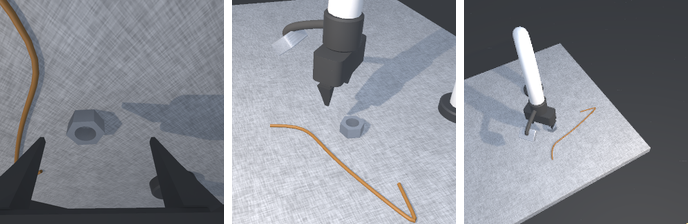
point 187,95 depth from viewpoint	164 mm
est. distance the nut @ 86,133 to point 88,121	34 mm
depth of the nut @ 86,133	177 mm
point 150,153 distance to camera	231 mm
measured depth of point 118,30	115 mm
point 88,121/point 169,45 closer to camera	point 169,45
